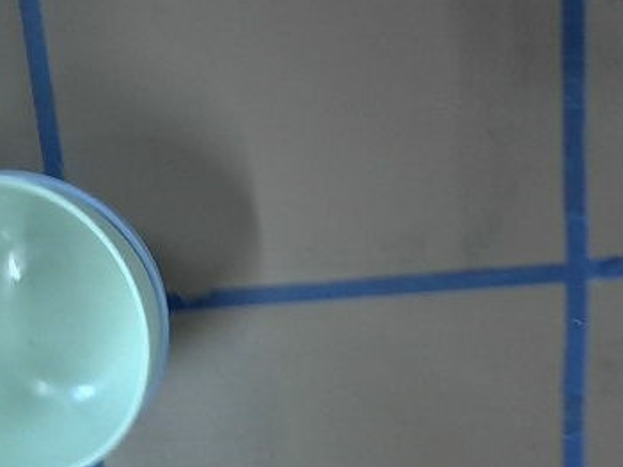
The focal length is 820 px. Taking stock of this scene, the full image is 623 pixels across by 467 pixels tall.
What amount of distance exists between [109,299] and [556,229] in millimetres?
224

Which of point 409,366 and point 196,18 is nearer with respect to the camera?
point 196,18

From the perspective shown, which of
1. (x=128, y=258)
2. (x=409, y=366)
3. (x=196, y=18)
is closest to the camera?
(x=128, y=258)

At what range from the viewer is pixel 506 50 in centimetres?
39.8

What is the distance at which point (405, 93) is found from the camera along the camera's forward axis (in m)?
0.403

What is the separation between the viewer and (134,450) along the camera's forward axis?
17.35 inches

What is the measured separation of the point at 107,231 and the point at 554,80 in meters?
0.219

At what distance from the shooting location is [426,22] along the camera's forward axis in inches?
15.62

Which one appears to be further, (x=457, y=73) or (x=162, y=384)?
(x=162, y=384)

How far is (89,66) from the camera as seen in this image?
40.3cm

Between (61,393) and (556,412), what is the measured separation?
0.832 ft

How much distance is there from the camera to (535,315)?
41.9cm

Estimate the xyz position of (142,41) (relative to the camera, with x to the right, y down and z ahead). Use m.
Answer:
(-0.082, -0.093, 0.401)

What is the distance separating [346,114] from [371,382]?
0.138 metres

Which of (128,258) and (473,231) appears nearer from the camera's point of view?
(128,258)

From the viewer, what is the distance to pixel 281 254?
1.373ft

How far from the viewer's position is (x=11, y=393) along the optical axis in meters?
0.397

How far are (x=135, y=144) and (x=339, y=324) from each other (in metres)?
0.138

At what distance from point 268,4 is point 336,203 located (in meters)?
0.100

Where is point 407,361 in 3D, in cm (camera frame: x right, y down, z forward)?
(4.9, 6.6, 42.6)

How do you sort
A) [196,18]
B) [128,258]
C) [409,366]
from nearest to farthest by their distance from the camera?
1. [128,258]
2. [196,18]
3. [409,366]

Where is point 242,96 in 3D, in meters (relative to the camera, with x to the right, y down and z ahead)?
(-0.034, -0.066, 0.405)

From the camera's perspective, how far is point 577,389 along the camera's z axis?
0.425 m
